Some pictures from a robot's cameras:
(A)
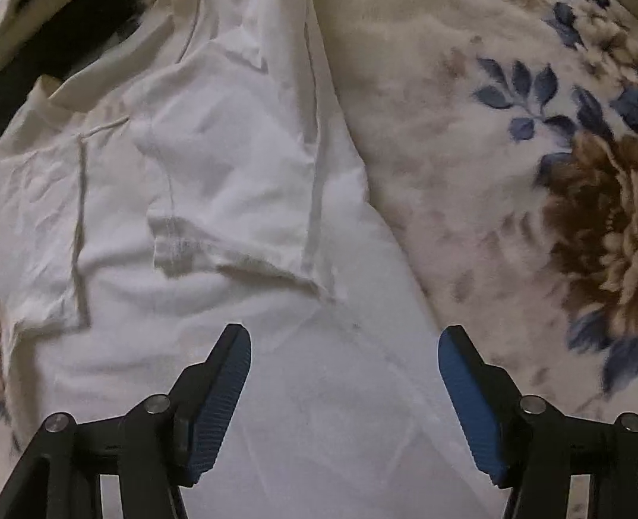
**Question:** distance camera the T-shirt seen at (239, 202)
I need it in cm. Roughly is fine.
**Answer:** 24 cm

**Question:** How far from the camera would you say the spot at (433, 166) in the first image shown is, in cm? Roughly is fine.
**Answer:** 22 cm

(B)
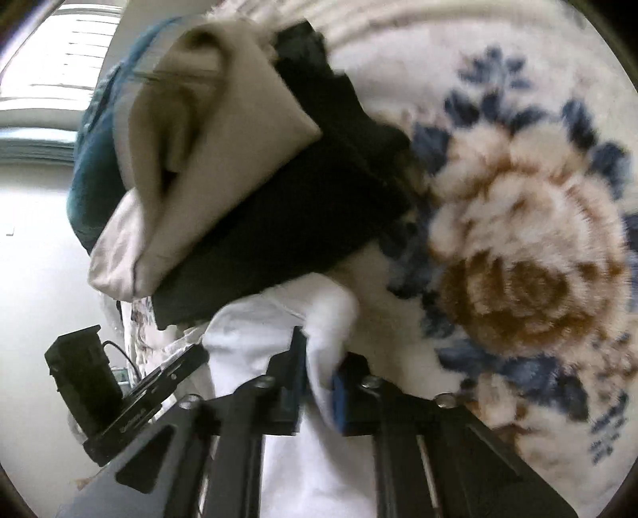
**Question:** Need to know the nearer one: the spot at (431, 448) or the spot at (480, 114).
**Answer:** the spot at (431, 448)

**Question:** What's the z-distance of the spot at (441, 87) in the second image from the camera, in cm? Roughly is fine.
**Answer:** 12 cm

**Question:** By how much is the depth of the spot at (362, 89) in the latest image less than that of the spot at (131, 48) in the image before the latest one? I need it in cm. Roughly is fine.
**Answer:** 10 cm

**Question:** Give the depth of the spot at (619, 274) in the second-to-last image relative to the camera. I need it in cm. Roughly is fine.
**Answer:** 19 cm

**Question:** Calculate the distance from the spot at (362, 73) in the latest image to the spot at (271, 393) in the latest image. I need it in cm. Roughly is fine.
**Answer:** 23 cm

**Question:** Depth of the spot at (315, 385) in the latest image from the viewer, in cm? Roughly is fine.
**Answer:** 9 cm

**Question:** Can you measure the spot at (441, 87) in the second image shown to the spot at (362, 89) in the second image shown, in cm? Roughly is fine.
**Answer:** 7 cm

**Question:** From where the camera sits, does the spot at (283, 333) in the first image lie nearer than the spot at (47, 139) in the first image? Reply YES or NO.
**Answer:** YES

